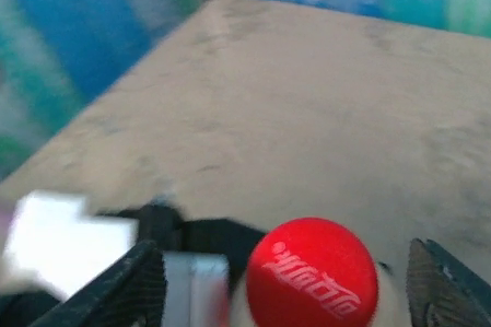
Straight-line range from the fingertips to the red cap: 8mm.
